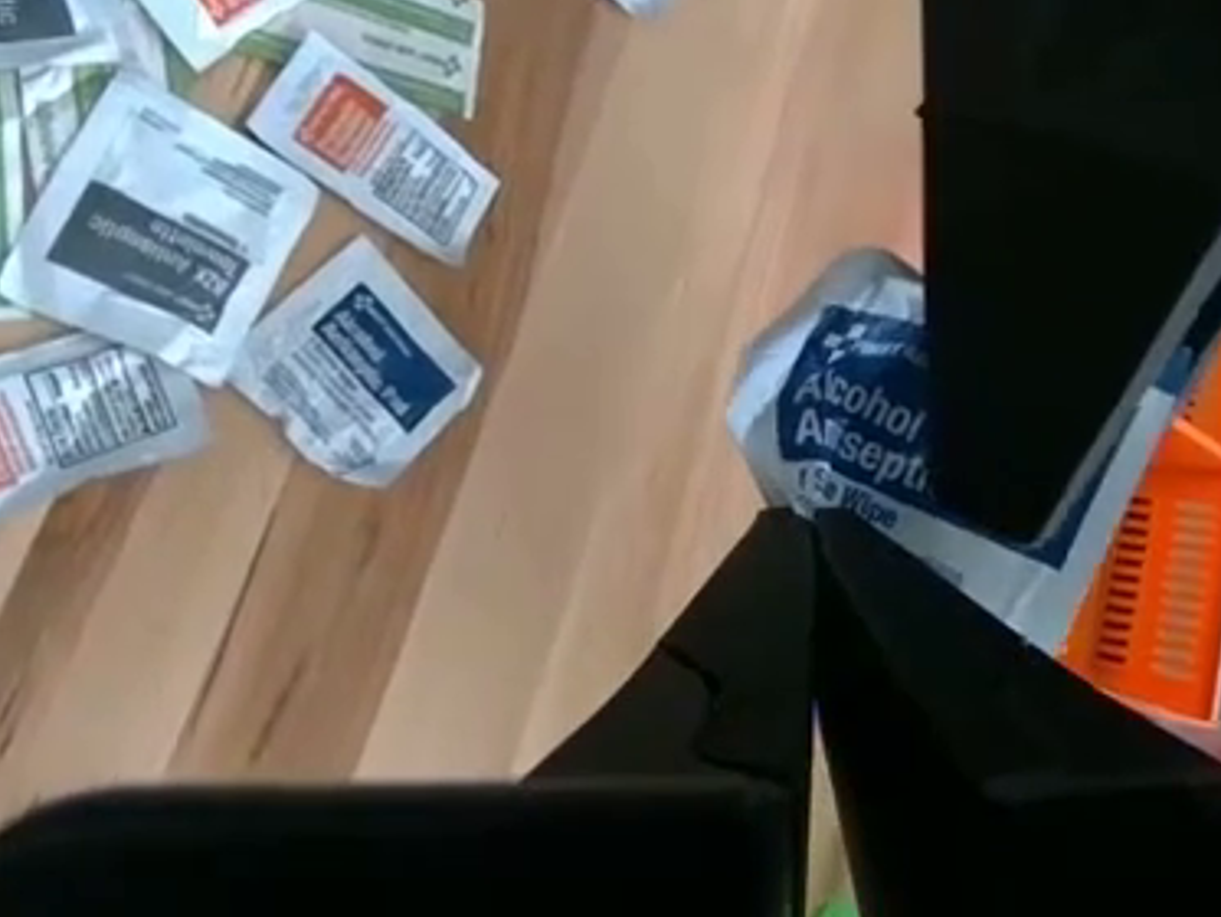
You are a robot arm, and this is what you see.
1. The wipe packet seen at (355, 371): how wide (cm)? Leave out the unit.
5.0
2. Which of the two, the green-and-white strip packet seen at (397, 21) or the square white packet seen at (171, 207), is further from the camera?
green-and-white strip packet
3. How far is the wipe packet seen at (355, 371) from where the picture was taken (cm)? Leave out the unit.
26.8
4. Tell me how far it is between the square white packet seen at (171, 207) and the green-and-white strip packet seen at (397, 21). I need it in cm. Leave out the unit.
7.8
